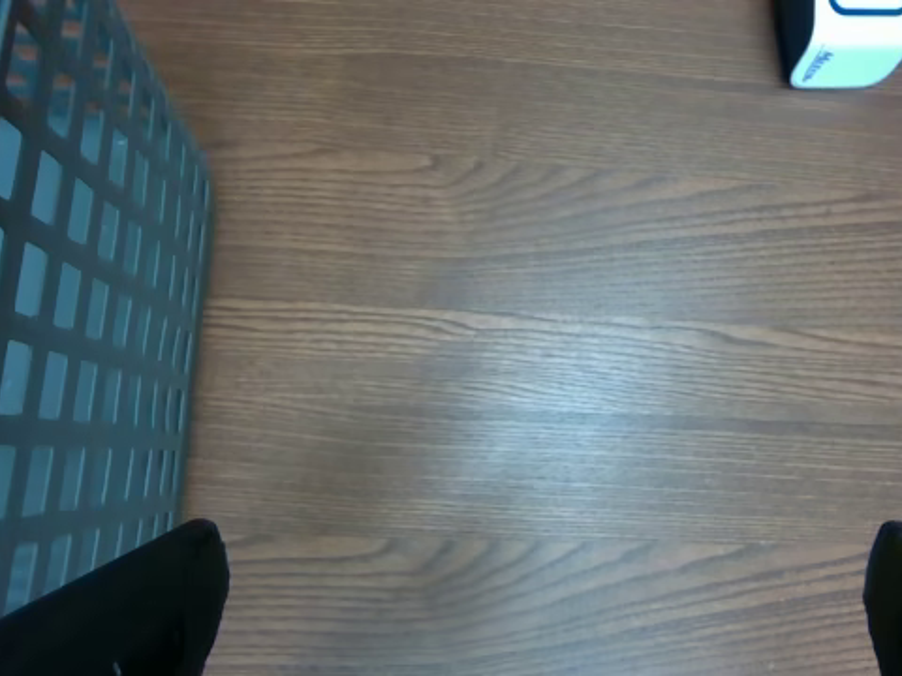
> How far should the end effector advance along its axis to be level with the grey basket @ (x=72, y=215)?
173 millimetres
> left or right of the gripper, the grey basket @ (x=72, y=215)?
Left
